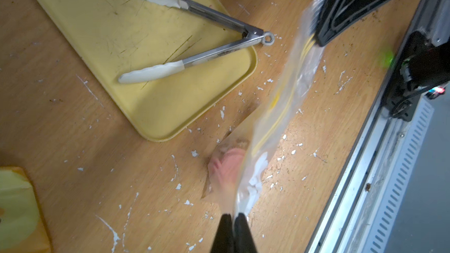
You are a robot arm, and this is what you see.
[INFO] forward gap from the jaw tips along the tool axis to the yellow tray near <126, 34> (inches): 9
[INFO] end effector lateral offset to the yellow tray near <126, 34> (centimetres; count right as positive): -16
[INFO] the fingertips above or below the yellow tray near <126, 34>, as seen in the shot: below
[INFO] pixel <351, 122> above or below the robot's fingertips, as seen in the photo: above
